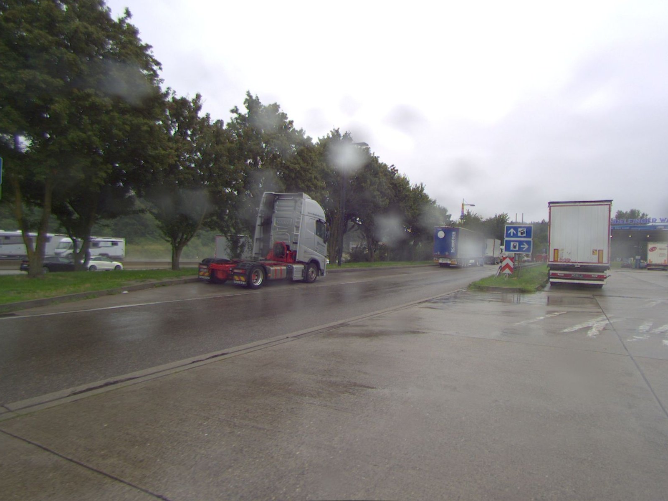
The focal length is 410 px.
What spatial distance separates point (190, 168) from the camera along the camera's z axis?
1885 centimetres

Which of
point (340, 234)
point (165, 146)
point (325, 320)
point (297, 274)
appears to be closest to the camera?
point (325, 320)

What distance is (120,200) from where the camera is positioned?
17.8 m

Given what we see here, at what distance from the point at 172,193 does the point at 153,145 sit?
5.86 meters

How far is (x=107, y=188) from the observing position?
1767 centimetres

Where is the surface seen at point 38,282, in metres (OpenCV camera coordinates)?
(-8.49, 0.87, 12.26)

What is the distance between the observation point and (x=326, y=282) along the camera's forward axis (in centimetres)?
1739

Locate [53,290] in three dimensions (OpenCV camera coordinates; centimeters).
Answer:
(-727, 100, 1105)

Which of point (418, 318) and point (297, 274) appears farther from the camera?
point (297, 274)

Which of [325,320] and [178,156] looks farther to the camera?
[178,156]

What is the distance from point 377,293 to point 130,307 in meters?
7.01

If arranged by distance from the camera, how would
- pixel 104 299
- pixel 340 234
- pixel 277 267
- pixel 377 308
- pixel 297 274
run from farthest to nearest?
pixel 340 234
pixel 297 274
pixel 277 267
pixel 104 299
pixel 377 308

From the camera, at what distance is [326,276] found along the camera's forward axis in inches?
802

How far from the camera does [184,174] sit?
18.2 m

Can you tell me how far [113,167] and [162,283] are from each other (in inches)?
211

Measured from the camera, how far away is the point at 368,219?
35594 millimetres

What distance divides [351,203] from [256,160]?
39.8 ft

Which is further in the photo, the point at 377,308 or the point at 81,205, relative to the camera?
the point at 81,205

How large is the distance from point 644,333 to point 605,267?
12.4 meters

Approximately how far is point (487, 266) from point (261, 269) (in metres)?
11.1

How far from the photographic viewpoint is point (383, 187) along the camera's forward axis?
34.0 meters

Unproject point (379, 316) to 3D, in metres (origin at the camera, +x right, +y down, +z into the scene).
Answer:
(0.99, 1.38, 8.87)

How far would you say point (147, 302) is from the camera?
10658 mm
